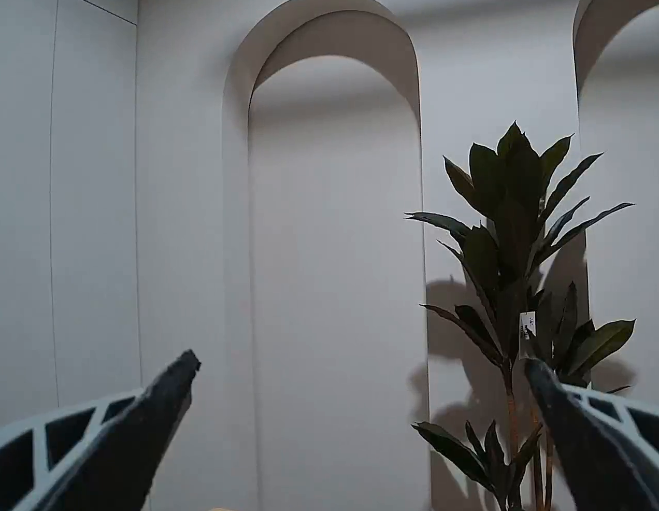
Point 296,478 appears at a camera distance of 6.6 ft.
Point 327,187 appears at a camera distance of 6.4 ft.
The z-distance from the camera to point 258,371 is 6.9 ft.
